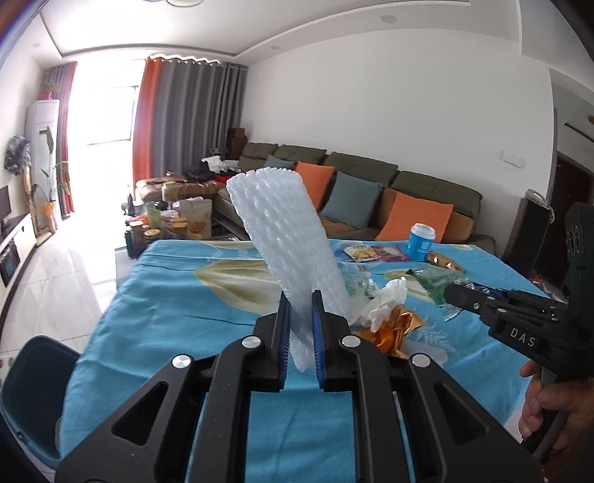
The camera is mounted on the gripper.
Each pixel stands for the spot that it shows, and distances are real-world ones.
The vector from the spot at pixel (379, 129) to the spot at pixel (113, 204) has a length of 383 centimetres.
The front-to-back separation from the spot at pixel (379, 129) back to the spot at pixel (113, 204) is 82 centimetres.
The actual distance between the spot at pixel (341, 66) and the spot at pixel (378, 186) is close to 163 centimetres.
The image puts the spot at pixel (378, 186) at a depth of 162 centimetres.
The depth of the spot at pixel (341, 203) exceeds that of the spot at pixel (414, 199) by 34 centimetres.
